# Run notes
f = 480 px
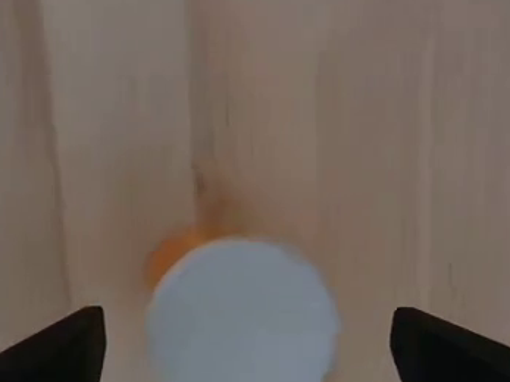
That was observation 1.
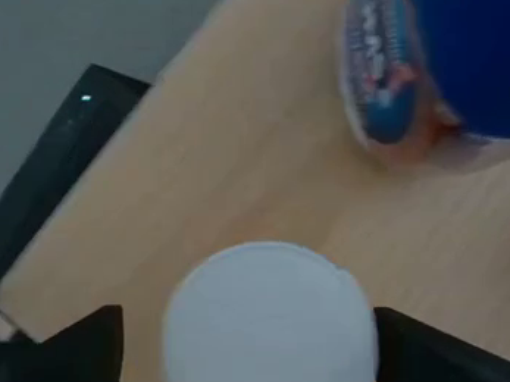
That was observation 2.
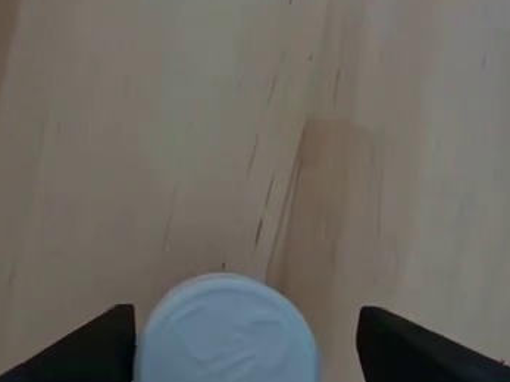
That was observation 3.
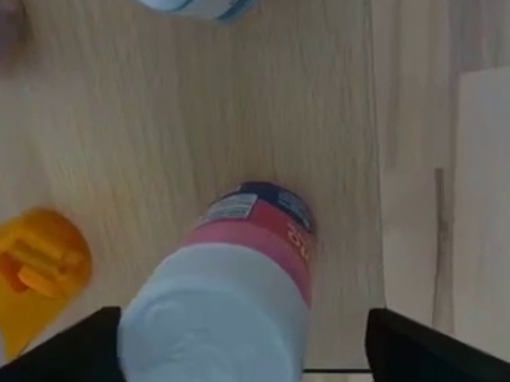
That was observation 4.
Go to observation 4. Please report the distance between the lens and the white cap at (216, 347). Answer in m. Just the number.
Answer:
0.094
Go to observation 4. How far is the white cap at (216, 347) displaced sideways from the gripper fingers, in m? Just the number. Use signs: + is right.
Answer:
-0.009
